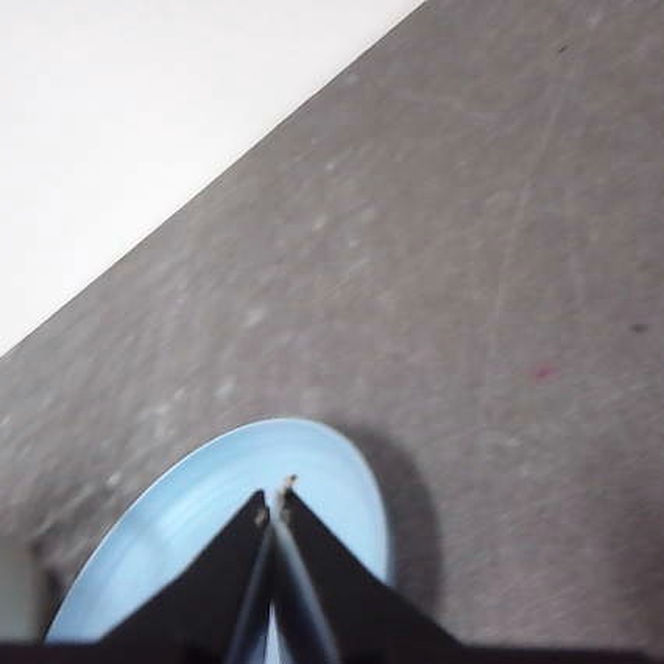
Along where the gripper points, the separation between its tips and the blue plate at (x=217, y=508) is 8 in.
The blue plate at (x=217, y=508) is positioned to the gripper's left.
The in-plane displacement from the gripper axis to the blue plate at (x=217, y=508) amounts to 1 in left and 5 in down.
